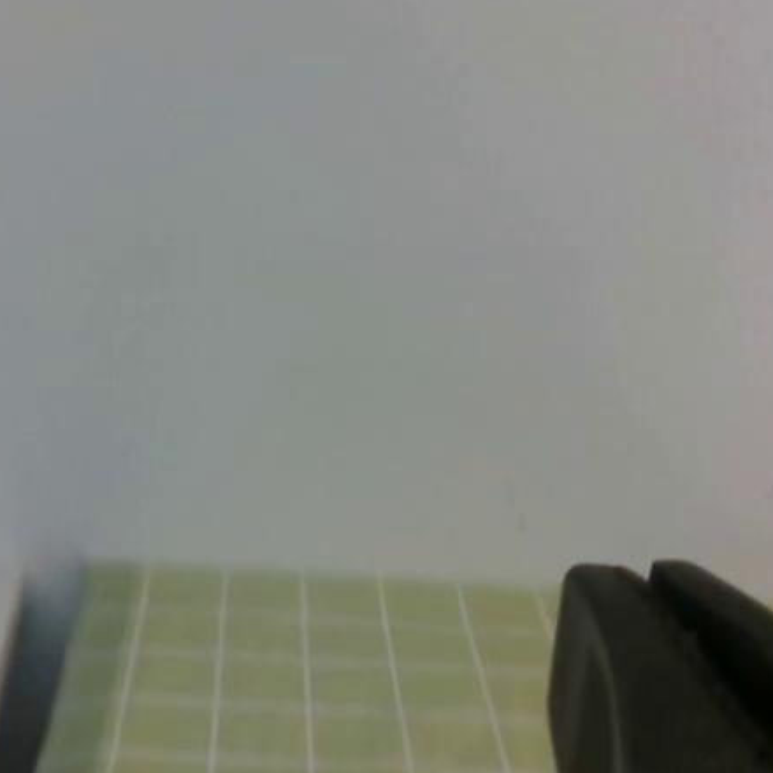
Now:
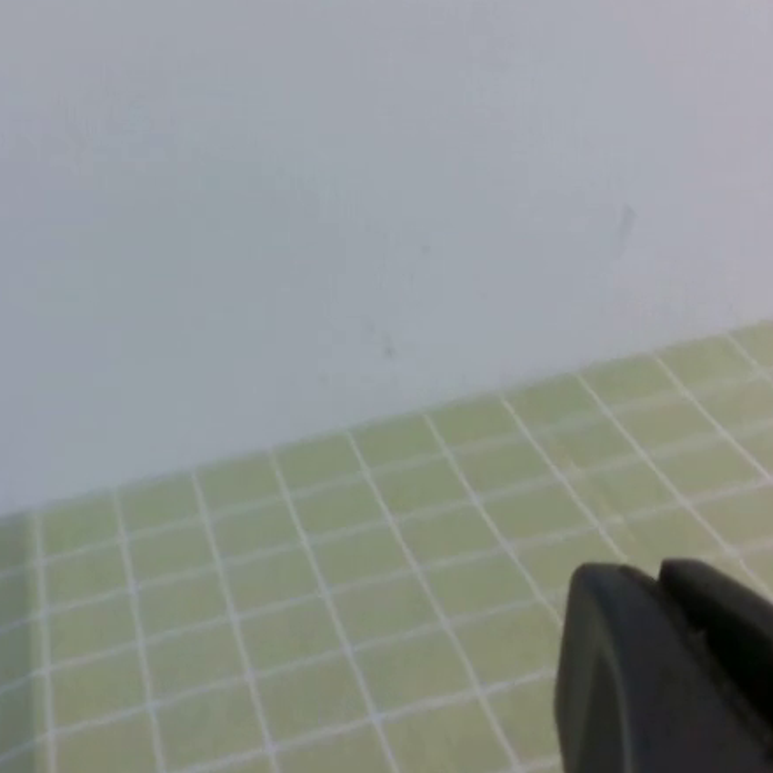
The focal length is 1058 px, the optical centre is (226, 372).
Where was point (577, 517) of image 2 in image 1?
hidden
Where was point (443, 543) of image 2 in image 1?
[527, 708]
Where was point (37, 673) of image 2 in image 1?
[116, 701]
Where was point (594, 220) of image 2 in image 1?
[747, 454]
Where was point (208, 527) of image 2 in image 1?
[303, 626]
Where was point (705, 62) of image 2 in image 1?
out of view
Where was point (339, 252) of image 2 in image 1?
[499, 409]
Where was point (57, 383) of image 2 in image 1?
[208, 449]
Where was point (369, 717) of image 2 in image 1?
out of view
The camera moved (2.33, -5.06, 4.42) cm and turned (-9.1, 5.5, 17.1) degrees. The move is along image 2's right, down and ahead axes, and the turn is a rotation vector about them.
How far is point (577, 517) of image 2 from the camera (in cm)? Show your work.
Same point in image 1: hidden, so can't triangulate
Depth by eye ≈ 57.4 cm
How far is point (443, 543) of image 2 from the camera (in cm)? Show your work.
Same point in image 1: (527, 708)
Lens distortion: small
Without the rotation = (527, 708) rotated by (9.1, -5.5, -17.1) degrees = (470, 445)
Disparity in y = 445 − 543 = -98 px
Pixels from centre = 445 − 372 = 73 px
Depth = (focal length × move down − pixels from centre × move ahead) ÷ disparity = (1058 × (-5.06) − 73 × 4.42) ÷ (-98) = (-5353.48 − 322.66) ÷ (-98) = -5676.14 ÷ (-98) = 57.9 cm
